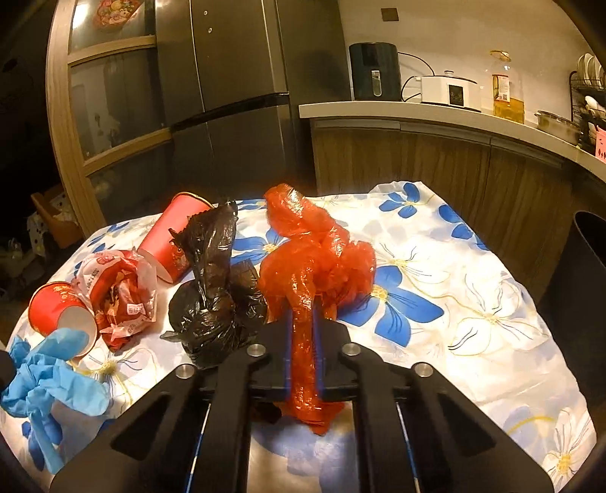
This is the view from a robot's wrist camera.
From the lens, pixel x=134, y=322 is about 14.6 centimetres away.
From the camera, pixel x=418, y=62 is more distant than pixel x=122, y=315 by 61.1 centimetres.
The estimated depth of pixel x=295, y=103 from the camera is 67.7 centimetres.
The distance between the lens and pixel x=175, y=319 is 12.3 centimetres.
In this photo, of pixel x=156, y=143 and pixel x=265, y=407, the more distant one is pixel x=156, y=143.
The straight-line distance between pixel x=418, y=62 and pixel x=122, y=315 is 133.3 centimetres.
